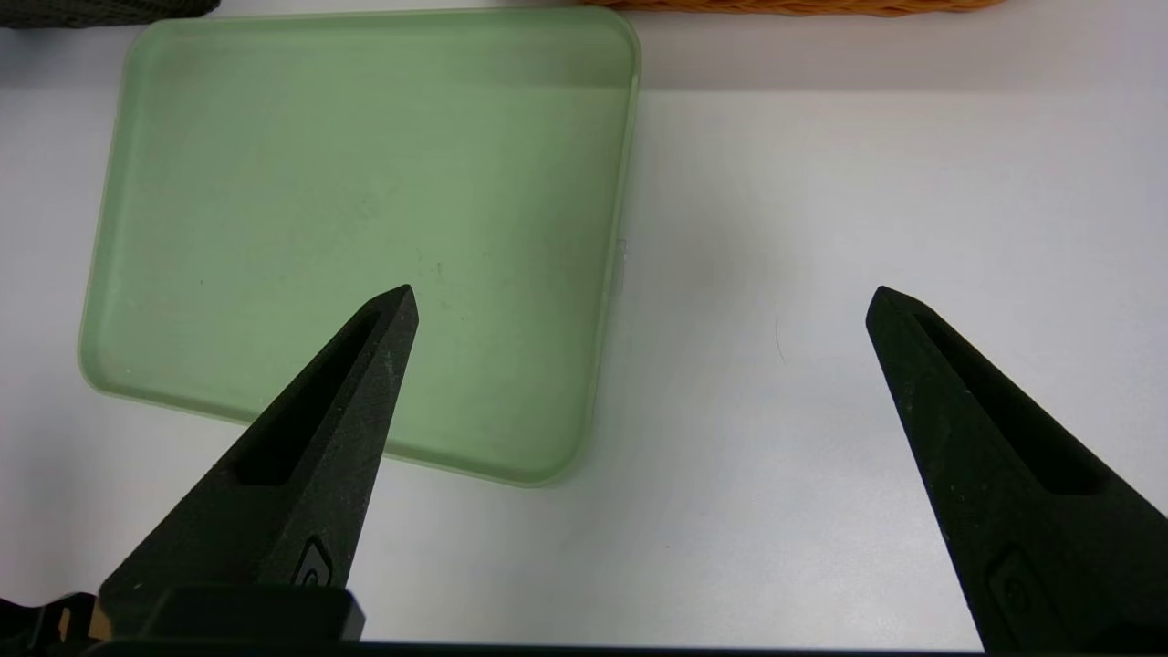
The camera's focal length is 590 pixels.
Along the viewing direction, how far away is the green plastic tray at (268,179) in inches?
15.6
